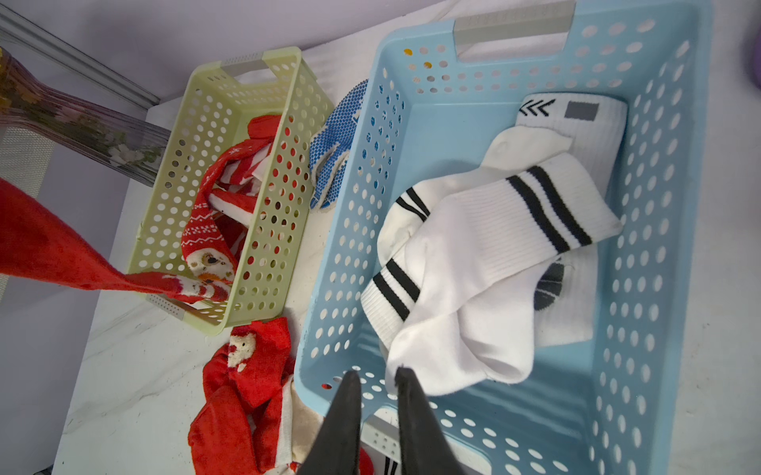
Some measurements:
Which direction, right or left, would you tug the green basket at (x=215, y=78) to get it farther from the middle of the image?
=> Left.
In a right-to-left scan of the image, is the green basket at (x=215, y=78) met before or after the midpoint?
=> After.
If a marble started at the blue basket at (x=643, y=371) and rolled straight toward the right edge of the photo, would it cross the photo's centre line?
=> No.
